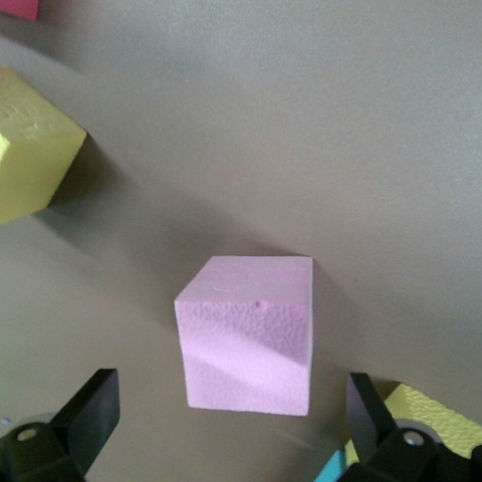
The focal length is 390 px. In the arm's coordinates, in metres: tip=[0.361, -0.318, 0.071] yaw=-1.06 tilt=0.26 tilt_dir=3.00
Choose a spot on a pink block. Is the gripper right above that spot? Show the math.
Pink block: at (247, 333)
Where the gripper would land: (241, 369)
Error right in the picture ≈ 0.004 m
Error up in the picture ≈ 0.019 m
Picture right, in the arm's axes = (cos(yaw), sin(yaw)) = (cos(-1.06), sin(-1.06)) = (0.489, -0.872)
Picture up, in the arm's axes = (-sin(yaw), cos(yaw)) = (0.872, 0.489)
Move = error right * picture right + error up * picture up = 0.004 * (0.489, -0.872) + 0.019 * (0.872, 0.489) = (0.019, 0.006) m
Goal = tip + move = (0.361, -0.318) + (0.019, 0.006) = (0.380, -0.312) m
Distance to move = sqrt(0.019^2 + 0.006^2) = 0.01992 m
Lined up (within 0.02 m)? 0.01992 < 0.02, so yes
